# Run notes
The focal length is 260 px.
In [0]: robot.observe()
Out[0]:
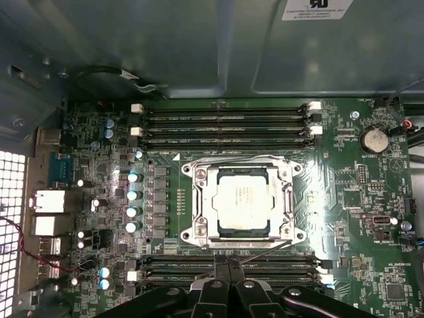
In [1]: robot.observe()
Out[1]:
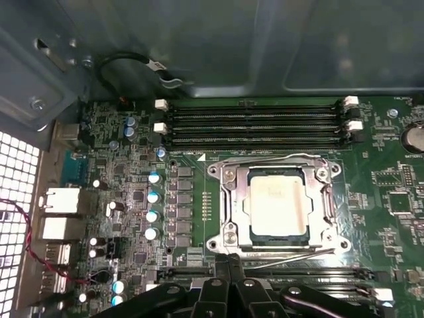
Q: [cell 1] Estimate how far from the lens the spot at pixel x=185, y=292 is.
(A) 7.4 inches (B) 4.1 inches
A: (B)
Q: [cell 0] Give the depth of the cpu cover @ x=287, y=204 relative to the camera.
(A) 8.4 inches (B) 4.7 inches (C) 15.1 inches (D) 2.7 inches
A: (A)
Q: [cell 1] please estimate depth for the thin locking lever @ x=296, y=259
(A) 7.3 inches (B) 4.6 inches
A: (A)
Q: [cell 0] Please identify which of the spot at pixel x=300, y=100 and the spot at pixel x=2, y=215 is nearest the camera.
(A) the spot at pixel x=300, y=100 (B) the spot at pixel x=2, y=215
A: (B)
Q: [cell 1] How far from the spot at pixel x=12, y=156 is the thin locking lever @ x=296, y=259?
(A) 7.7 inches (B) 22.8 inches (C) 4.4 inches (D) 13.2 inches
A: (A)
